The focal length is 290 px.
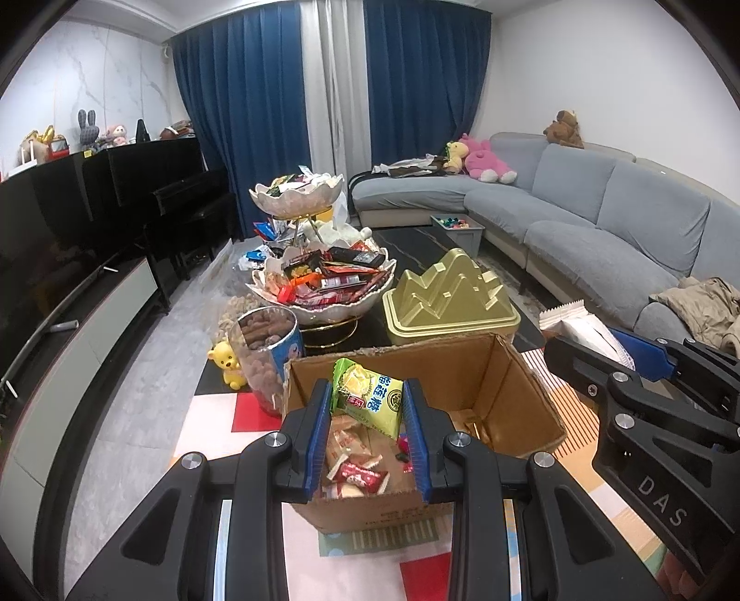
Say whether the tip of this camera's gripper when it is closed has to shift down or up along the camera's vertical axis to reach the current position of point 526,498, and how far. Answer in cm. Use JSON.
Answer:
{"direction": "down", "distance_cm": 1.7}

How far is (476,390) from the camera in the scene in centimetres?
35.0

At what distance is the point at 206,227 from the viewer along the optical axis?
164.5 centimetres

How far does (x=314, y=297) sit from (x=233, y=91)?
2.50 meters

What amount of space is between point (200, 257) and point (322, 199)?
2.06m

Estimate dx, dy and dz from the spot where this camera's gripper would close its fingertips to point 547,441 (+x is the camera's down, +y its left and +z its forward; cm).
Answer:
(8.2, -16.7, 7.3)

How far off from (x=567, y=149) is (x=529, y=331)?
5.777 feet

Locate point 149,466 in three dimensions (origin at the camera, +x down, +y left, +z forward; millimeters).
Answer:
(521, 744, 655)

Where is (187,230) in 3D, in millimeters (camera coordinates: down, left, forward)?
(-569, 1221, 1596)

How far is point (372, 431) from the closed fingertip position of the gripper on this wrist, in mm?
262

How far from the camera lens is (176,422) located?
0.82 m

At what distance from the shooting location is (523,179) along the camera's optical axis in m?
1.78

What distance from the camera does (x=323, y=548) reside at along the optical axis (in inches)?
9.27

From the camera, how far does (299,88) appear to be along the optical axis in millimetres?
1810

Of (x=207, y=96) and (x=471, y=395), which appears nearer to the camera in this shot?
(x=471, y=395)

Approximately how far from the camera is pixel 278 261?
1.958ft

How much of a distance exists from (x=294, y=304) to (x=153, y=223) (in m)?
1.48

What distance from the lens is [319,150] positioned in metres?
2.15

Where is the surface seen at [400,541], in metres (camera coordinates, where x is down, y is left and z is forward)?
(0.251, -0.037, 0.239)

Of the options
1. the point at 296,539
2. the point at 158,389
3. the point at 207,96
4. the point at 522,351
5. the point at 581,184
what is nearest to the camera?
the point at 296,539

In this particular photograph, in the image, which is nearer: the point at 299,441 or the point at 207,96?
the point at 299,441

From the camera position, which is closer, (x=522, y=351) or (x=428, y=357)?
(x=428, y=357)

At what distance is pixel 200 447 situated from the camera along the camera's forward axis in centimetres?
34.3

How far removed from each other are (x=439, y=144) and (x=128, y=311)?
108.44 inches

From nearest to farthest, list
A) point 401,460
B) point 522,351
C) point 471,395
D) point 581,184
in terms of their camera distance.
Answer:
1. point 401,460
2. point 471,395
3. point 522,351
4. point 581,184

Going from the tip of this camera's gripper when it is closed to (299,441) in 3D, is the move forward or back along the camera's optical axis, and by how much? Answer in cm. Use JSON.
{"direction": "back", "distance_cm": 5.0}

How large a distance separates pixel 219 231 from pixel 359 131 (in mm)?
1487
